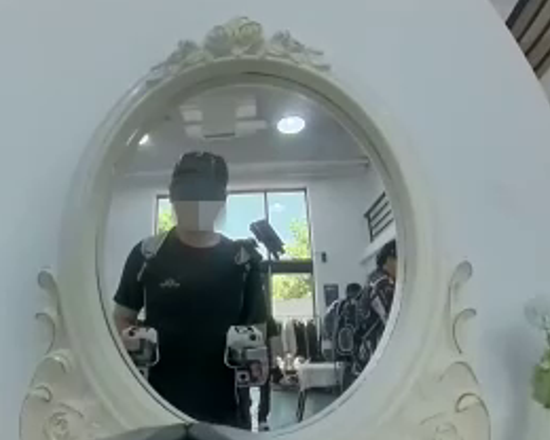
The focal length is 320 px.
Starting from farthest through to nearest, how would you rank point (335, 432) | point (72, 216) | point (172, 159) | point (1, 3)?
1. point (1, 3)
2. point (172, 159)
3. point (72, 216)
4. point (335, 432)

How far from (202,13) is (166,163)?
1.139 ft

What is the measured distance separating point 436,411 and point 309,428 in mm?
167

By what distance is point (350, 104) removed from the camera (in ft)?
1.711

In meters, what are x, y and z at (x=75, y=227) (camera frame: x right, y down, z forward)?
(-0.294, 0.003, 0.417)

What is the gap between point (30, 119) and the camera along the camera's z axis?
0.504m

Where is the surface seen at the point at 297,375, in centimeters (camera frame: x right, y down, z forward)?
(3.7, 21.1, 41.3)

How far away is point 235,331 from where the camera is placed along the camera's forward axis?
428 millimetres

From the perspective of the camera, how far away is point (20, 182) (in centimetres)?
45.8

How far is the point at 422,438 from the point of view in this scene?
1.140 ft

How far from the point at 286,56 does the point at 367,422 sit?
21.93 inches

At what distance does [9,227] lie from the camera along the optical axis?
16.90 inches

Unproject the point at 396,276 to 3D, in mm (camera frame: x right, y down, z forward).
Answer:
(175, 76, 456)

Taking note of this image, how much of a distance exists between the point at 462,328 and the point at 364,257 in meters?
0.167

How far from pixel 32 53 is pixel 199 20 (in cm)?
38.9

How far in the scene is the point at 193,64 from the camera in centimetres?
52.2

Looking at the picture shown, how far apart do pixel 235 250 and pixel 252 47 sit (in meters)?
0.348

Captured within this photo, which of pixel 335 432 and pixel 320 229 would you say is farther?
pixel 320 229

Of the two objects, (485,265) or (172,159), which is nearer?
(485,265)

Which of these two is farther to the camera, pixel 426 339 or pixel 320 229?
pixel 320 229

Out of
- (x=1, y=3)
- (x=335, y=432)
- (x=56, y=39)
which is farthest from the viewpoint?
(x=1, y=3)

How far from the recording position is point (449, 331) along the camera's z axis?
0.398 metres

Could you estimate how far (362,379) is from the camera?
0.406m
